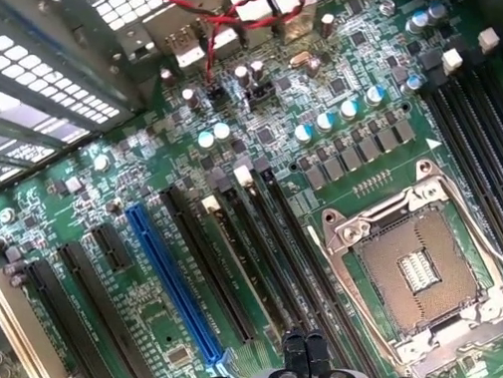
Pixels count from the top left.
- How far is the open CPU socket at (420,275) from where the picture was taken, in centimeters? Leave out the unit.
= 20.8
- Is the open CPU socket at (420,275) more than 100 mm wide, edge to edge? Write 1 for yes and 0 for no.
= 0
